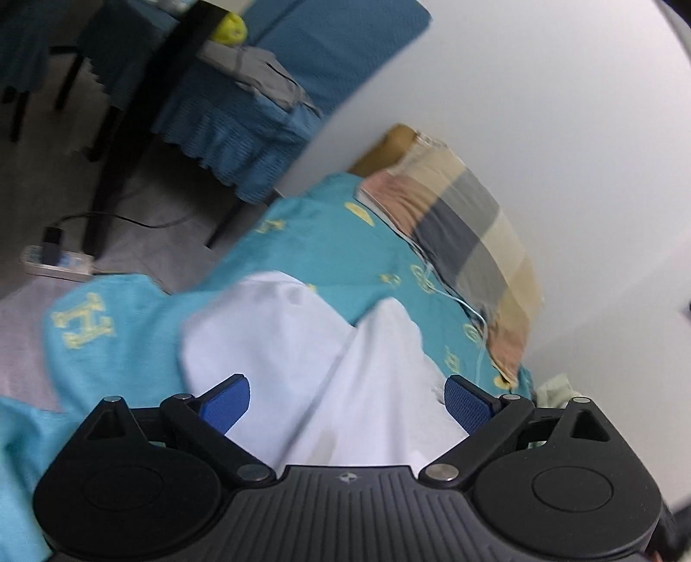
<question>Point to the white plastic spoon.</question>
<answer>not in view</answer>
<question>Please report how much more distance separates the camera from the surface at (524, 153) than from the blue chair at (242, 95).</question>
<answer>around 13.8 in</answer>
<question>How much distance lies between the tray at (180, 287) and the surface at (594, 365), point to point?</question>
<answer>not found</answer>
